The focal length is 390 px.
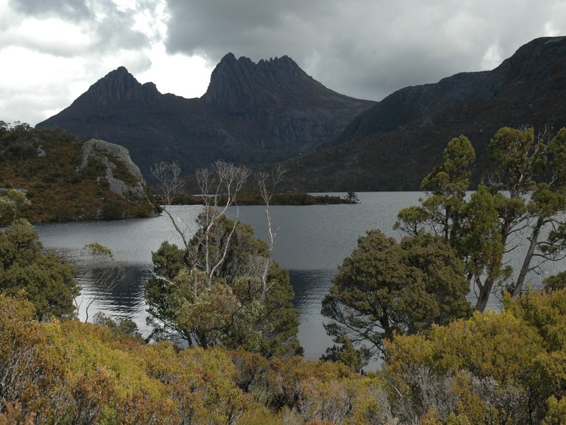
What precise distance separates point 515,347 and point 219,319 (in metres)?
14.3

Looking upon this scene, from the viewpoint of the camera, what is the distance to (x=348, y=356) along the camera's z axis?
1022 inches

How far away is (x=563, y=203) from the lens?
28.7 m

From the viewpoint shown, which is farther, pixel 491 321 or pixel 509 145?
pixel 509 145

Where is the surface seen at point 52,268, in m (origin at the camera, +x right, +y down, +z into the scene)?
(-16.55, 4.00, 28.92)

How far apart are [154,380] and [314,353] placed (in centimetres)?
2386

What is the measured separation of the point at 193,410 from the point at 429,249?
72.7 feet

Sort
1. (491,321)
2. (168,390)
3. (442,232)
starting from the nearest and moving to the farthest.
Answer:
(168,390)
(491,321)
(442,232)

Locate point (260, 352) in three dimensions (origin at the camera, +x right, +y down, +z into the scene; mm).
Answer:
(-1594, 9884, 27953)

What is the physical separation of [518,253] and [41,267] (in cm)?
6001

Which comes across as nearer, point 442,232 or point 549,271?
point 442,232

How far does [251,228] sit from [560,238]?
24.4 m

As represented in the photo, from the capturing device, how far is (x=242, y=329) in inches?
927

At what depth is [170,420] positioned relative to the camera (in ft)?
31.3

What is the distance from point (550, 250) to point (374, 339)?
15559 millimetres

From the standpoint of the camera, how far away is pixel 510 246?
6340 cm

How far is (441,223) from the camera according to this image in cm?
3111

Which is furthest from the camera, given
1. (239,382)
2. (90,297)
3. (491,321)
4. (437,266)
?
(90,297)

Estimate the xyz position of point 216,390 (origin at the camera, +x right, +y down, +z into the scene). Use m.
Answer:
(-2.25, 6.07, 13.49)

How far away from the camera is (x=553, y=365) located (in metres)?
10.1

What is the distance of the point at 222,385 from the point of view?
13.9 meters

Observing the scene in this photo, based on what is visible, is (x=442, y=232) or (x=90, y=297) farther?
(x=90, y=297)

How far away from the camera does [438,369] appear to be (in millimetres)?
13002
